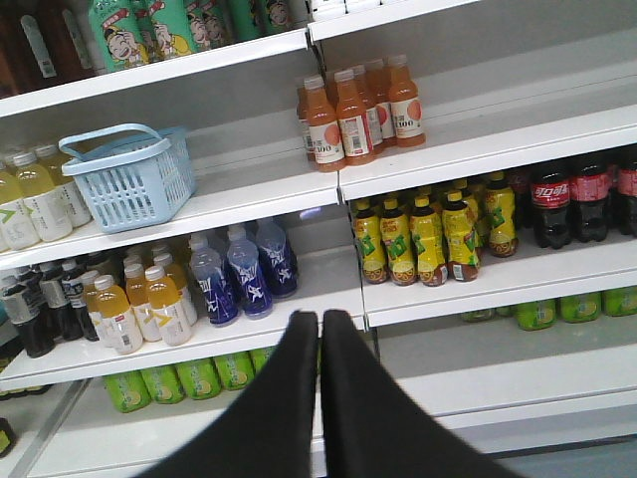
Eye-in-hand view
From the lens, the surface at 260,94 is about 49in away.
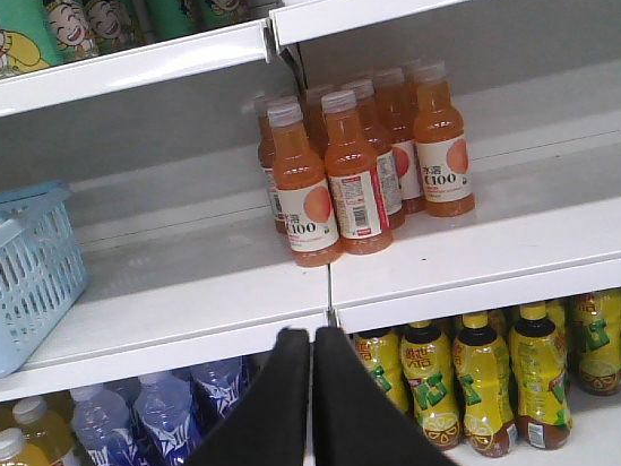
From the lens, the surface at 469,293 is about 23in away.
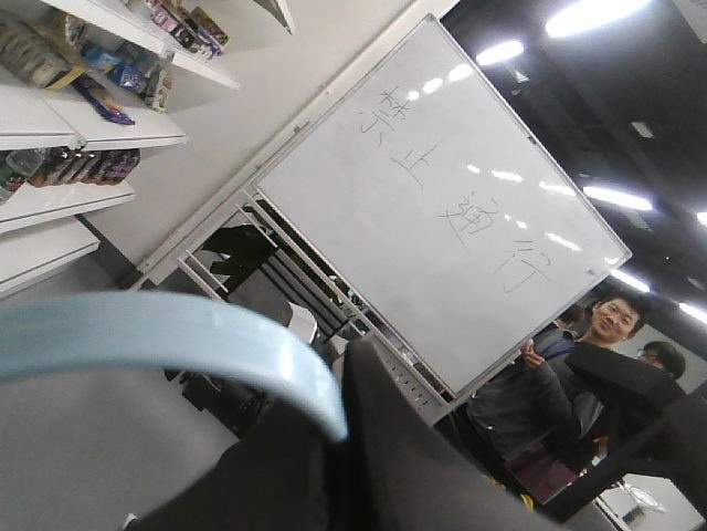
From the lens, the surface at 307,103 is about 91in away.
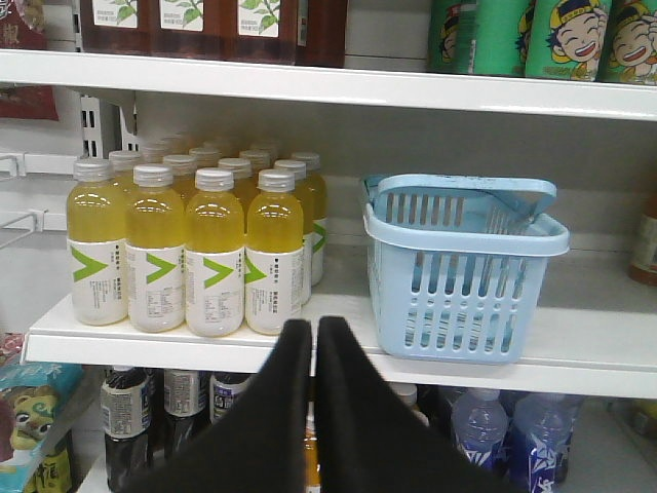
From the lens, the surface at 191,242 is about 21in away.
